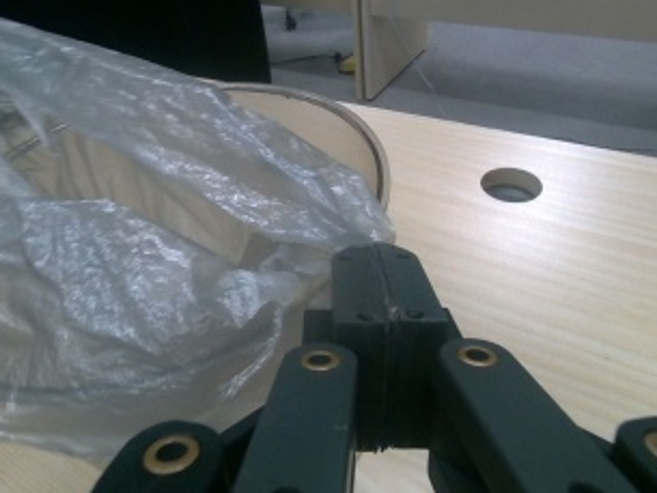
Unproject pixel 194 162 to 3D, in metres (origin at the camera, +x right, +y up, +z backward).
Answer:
(-0.047, 0.030, -0.164)

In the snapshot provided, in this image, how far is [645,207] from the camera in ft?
1.190

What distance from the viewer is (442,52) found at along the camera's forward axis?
2.144m

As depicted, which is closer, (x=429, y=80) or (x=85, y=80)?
(x=85, y=80)

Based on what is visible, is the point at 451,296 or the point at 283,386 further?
the point at 451,296

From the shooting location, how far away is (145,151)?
6.47 inches

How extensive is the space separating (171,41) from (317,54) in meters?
1.169

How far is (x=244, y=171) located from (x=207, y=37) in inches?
50.44

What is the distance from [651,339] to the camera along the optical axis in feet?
0.921

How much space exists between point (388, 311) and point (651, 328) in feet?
0.908

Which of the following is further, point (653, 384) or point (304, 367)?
point (653, 384)

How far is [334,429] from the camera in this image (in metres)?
0.057

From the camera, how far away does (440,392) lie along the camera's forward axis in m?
0.071

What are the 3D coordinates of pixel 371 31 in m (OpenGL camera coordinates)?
(0.157, 0.784, -1.703)

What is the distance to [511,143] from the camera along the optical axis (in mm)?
446

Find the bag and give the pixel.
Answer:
(65,237)

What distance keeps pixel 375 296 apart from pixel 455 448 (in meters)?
0.031

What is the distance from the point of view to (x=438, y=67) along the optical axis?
80.44 inches
